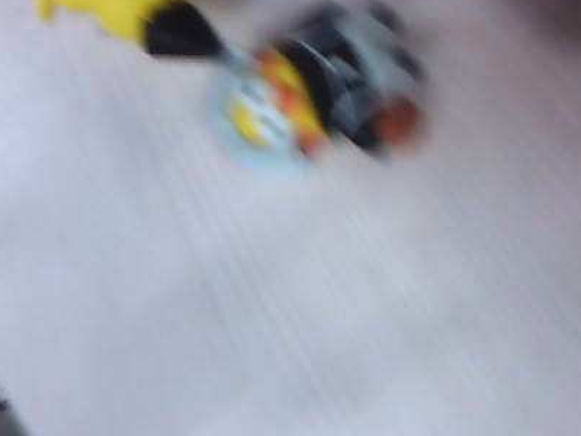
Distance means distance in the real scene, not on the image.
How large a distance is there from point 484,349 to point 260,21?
12.8 centimetres

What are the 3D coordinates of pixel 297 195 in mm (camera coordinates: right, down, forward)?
(2, -7, 215)

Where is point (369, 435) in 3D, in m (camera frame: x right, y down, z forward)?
(0.025, 0.067, 0.203)

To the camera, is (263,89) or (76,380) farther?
(76,380)

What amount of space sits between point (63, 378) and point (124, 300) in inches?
1.48

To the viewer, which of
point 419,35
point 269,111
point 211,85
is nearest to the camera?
point 269,111

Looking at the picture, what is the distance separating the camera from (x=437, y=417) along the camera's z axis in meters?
0.196

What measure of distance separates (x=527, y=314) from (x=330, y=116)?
81 millimetres

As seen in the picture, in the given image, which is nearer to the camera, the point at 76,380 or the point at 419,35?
the point at 419,35

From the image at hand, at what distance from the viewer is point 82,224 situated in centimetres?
24.1

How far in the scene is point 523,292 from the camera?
19.1 cm

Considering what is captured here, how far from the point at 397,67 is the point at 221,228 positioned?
0.255 feet

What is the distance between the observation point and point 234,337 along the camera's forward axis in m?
0.219

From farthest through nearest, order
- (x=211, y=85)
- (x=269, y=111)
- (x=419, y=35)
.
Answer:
(x=211, y=85), (x=419, y=35), (x=269, y=111)

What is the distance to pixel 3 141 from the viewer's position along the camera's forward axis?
0.253m

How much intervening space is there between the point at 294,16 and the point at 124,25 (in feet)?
0.178

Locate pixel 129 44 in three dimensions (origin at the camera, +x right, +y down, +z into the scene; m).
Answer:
(-0.057, -0.062, 0.238)

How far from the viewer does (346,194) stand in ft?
0.688

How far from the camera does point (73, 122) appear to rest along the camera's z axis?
0.244m

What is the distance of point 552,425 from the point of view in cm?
18.6

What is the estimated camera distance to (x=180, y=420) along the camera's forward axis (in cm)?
22.3

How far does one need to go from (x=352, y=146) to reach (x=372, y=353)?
6.6cm

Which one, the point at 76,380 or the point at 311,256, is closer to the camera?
the point at 311,256
